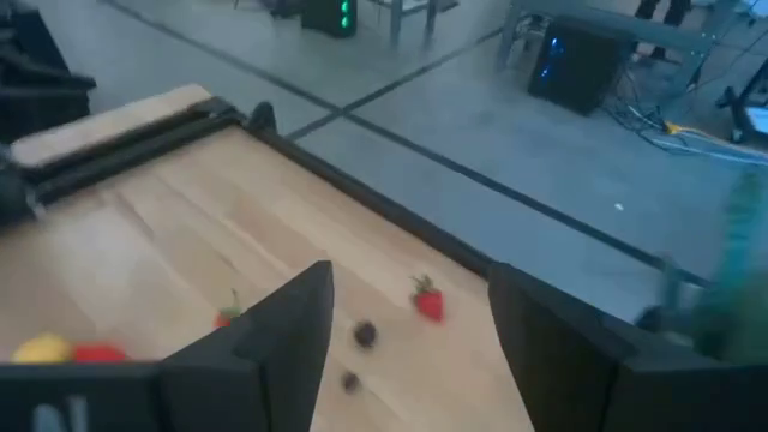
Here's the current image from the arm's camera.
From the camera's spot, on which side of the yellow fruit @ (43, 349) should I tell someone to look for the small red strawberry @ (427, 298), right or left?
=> right
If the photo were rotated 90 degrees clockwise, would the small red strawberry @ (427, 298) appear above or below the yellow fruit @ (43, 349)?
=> below
